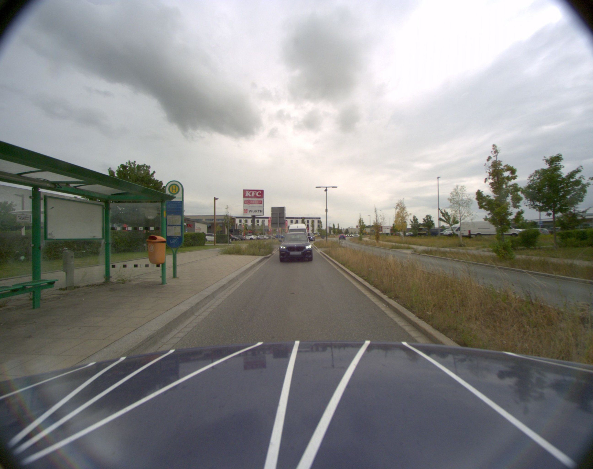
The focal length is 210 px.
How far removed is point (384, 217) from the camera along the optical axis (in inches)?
1915

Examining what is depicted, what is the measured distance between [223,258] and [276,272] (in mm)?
4923

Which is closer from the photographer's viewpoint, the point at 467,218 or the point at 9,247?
the point at 9,247

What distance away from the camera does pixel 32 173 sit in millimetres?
2732

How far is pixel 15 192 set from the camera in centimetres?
382

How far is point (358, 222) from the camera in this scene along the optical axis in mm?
39408

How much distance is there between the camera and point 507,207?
10471mm

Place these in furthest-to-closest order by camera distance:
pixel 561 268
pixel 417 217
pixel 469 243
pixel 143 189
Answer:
pixel 417 217
pixel 469 243
pixel 143 189
pixel 561 268

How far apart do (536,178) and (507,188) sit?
25.0 feet

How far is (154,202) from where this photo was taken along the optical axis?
5514mm

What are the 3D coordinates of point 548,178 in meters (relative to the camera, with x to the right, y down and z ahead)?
(16.48, -3.84, 13.68)

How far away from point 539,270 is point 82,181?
558 inches

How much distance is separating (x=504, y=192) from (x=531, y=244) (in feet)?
30.9

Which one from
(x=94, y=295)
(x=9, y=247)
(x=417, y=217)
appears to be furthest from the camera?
(x=417, y=217)

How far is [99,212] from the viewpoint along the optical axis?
17.6 ft

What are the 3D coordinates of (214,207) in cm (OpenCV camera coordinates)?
(-1011, -357, 2525)

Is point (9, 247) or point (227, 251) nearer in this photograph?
point (9, 247)

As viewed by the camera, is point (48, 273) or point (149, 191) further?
point (149, 191)

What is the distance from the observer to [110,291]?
5.31m

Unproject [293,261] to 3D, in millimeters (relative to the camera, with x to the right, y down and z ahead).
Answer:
(-265, 1490, 12641)

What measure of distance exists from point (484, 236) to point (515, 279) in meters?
28.1

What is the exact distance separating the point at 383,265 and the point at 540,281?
531 centimetres

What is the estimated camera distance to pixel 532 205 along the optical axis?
15062 mm
